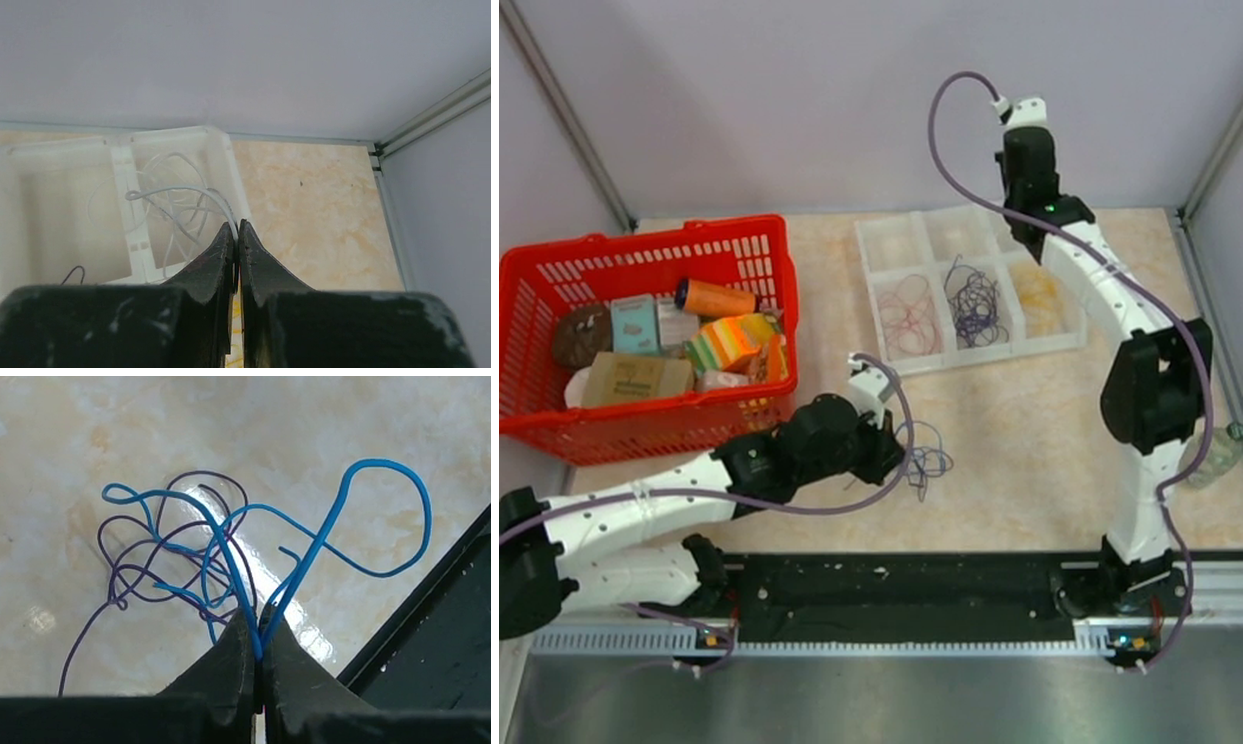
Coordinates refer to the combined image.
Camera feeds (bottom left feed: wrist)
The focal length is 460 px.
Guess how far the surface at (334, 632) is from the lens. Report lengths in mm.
about 305 mm
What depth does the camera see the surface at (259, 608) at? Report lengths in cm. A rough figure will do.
about 29 cm
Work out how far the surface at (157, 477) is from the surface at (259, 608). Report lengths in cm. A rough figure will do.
about 10 cm
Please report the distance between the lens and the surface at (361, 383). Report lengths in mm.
about 330 mm
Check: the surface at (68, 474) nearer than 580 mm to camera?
yes
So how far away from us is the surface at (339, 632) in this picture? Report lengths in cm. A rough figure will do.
about 31 cm
